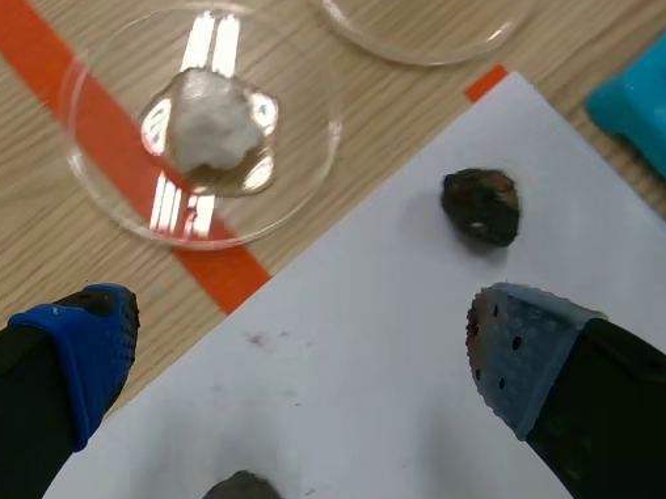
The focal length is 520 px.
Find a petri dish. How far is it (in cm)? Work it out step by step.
Pixel: (119, 93)
Opposite edges: (120, 27), (283, 222)
Apparent span = √((283 - 120)² + (222 - 27)²) = 254 px
Physical span ≈ 9.2 cm
Depth = focal length · physical span / apparent span = 520 · 9.2 / 254 = 18.8 cm
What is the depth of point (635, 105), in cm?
16.7
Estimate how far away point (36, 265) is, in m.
0.167
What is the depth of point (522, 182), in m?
0.177
